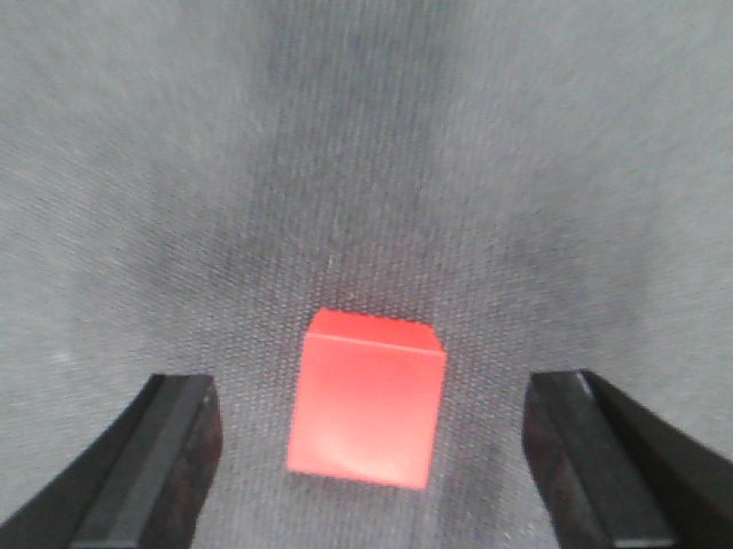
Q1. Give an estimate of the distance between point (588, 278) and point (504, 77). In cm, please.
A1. Looks like 6.4 cm.

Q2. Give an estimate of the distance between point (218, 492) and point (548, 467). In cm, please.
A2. Looks like 10.9 cm.

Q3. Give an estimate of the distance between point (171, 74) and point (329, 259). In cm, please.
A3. Looks like 6.8 cm.

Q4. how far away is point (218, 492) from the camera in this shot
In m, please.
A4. Roughly 0.168 m from the viewpoint.

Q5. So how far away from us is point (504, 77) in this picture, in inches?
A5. Around 6.4 in.

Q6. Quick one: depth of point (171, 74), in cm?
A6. I'd say 16.0 cm.

